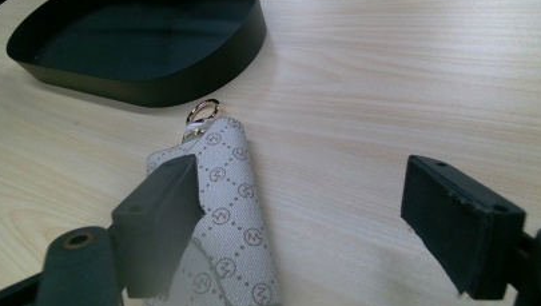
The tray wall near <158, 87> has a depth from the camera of 8.5 inches.
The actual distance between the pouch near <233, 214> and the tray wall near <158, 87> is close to 5.0 inches.
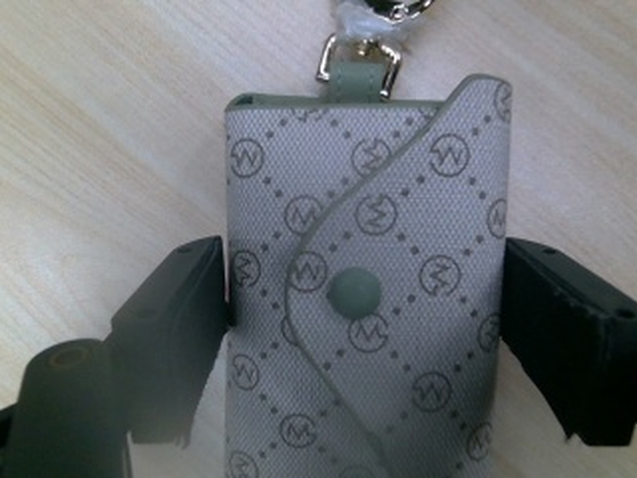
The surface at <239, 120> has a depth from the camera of 3.6 inches.
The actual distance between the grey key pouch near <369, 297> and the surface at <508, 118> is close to 1.9 inches.
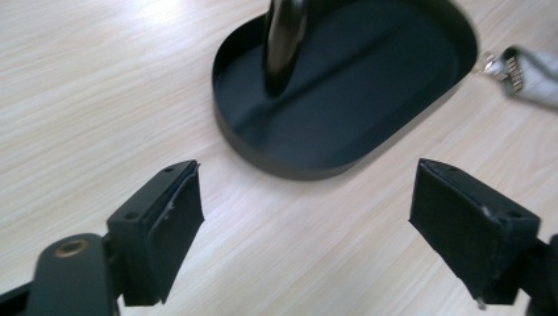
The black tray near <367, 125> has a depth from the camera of 10.3 inches.
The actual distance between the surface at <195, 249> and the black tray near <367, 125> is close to 7.1 inches.
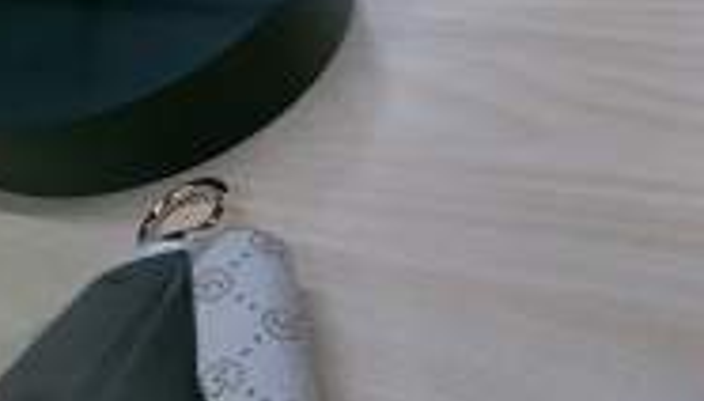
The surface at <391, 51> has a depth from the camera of 10.3 inches.
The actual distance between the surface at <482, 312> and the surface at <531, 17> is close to 4.3 inches.
